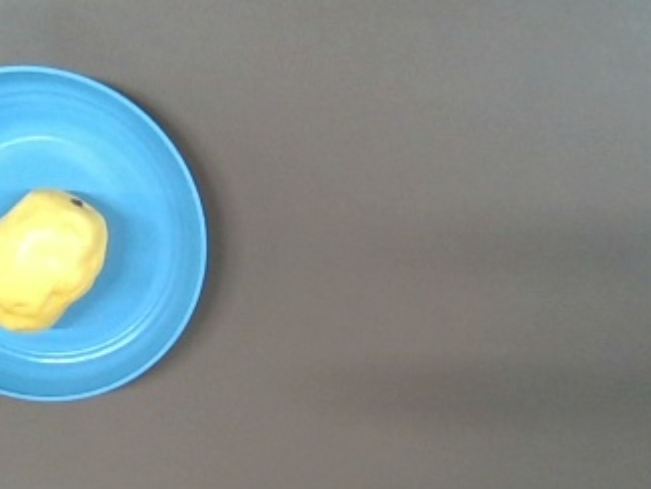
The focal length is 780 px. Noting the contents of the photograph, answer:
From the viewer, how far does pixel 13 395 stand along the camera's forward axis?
1.502 ft

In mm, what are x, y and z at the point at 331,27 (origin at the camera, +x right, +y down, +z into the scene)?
(2, -121, 453)

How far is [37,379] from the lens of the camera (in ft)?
1.53

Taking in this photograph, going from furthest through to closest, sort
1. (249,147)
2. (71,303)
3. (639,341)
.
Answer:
(639,341)
(249,147)
(71,303)

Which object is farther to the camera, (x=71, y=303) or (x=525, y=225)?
(x=525, y=225)

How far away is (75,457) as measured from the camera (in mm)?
495

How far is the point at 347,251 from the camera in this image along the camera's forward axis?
0.48m

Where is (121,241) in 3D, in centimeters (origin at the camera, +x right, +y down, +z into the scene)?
(-12.3, -0.2, 45.9)

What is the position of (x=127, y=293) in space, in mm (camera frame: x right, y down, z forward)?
(-121, 30, 464)

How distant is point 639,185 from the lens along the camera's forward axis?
0.48 metres

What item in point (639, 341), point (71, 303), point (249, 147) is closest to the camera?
point (71, 303)

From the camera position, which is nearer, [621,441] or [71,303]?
[71,303]

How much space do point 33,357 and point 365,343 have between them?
21.0 cm

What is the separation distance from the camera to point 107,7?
0.44 m

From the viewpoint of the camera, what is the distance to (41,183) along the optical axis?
449mm

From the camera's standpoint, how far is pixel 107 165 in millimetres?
451

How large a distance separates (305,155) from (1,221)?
7.06 inches

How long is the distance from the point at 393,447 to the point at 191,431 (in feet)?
0.44

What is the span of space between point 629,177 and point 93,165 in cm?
31.6

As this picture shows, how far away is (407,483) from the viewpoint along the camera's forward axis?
51.6cm

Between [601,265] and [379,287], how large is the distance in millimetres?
135

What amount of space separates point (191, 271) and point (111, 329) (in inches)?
2.56

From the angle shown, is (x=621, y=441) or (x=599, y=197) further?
(x=621, y=441)
